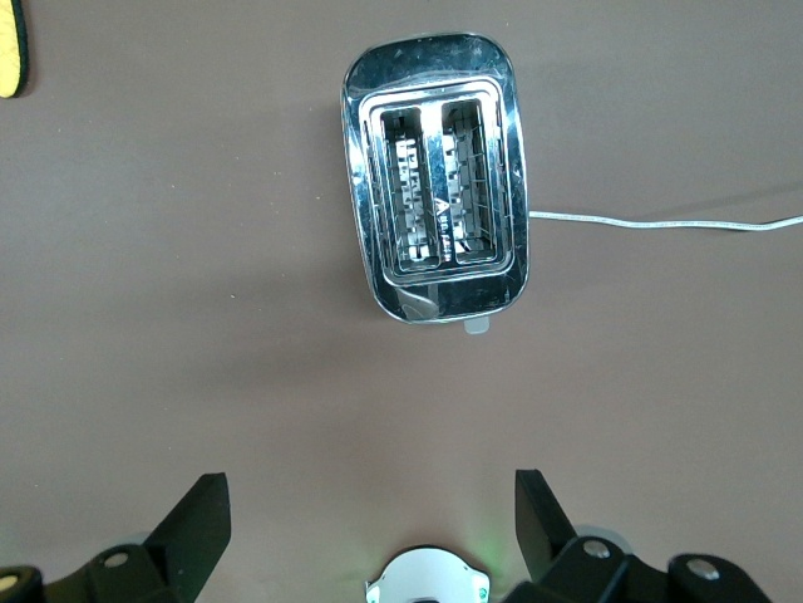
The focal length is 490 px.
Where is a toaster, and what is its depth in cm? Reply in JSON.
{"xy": [436, 176], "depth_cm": 42.7}
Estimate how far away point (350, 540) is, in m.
0.724
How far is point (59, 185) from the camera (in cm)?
60.1
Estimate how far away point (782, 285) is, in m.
0.625
